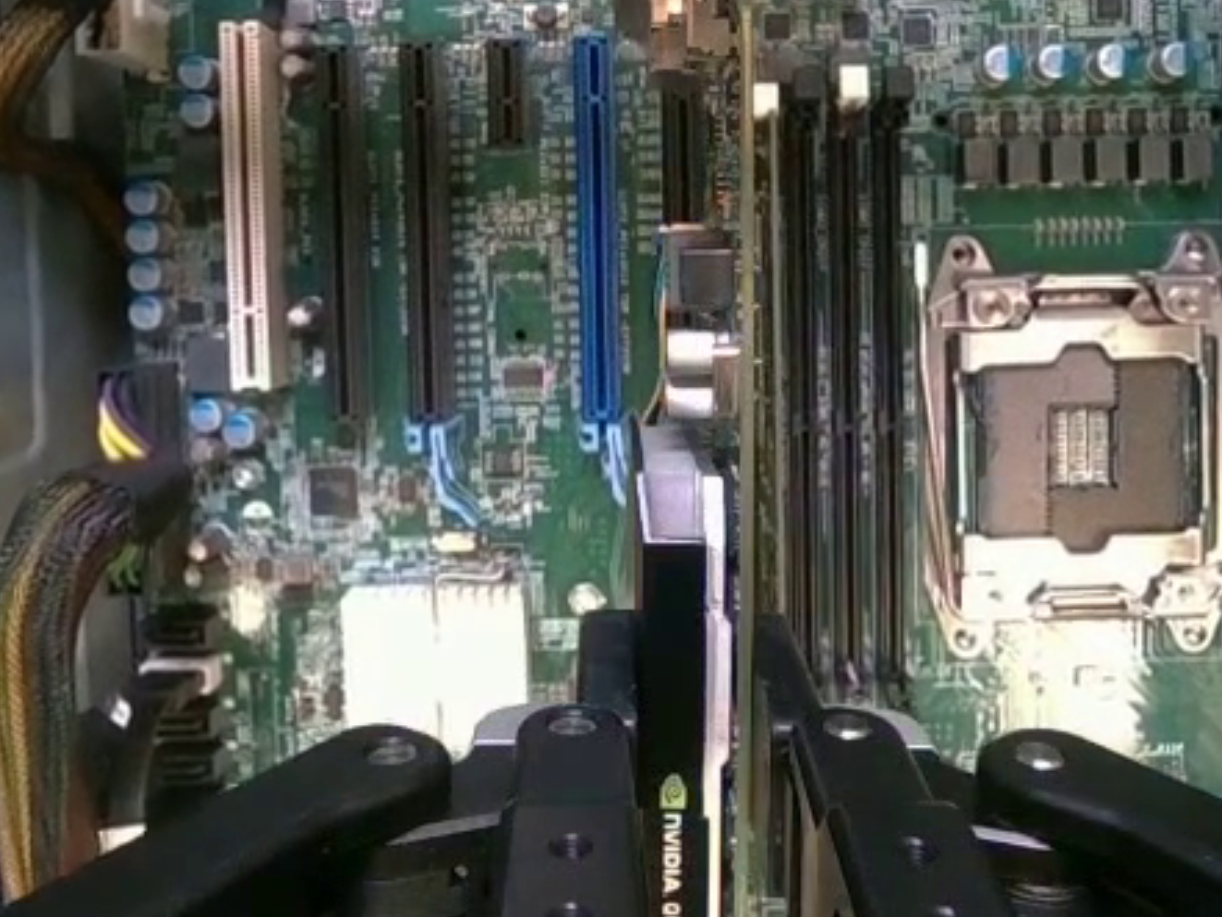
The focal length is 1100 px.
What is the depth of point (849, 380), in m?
0.262
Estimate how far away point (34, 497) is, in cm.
19.6
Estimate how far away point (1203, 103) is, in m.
0.259
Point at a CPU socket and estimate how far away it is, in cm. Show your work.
Position in the image: (1084, 394)
Endpoints: (1082, 275), (1082, 616)
Apparent size = 616 − 275 = 341 px
Actual size ≈ 8.2 cm
Depth = focal length × actual size ÷ apparent size = 1100 × 8.2 ÷ 341 = 26.5 cm
